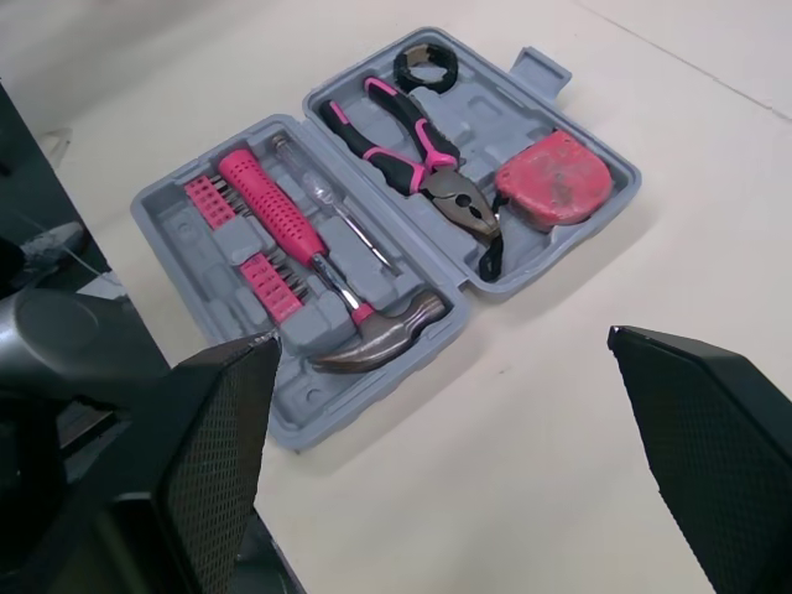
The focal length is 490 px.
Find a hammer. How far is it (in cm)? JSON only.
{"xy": [386, 334], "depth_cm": 25.3}
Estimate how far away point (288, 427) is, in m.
0.239
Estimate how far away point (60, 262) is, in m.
1.155
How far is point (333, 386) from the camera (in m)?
0.255
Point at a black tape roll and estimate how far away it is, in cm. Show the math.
Location: (418, 55)
Edge pixels: (394, 68), (457, 68)
Span in pixels = 457 - 394 = 63 px
Real span: about 4.5 cm
Distance = focal length * real span / span in pixels = 490 * 4.5 / 63 = 35.0 cm
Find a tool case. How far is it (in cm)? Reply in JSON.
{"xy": [493, 114], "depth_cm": 33.0}
